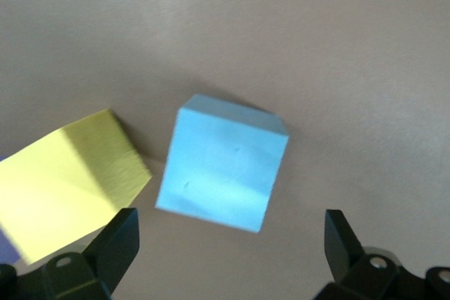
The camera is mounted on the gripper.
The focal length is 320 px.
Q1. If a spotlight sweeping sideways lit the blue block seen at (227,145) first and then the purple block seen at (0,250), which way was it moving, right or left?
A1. Left.

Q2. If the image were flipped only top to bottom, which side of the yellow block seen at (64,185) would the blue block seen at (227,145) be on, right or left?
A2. Right.

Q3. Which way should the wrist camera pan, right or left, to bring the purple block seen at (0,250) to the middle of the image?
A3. Left.

